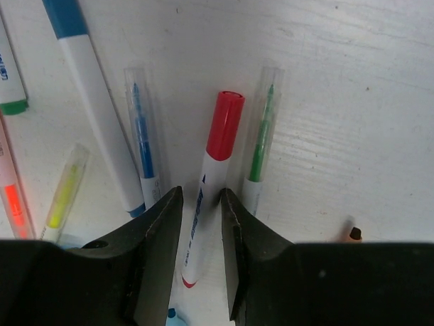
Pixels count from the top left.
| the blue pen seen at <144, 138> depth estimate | 14 cm |
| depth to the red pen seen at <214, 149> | 13 cm |
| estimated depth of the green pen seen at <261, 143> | 14 cm |
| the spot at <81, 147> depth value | 15 cm |
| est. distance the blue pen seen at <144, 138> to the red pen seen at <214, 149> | 4 cm |
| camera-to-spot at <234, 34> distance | 12 cm |
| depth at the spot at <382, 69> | 12 cm |
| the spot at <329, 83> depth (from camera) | 12 cm |
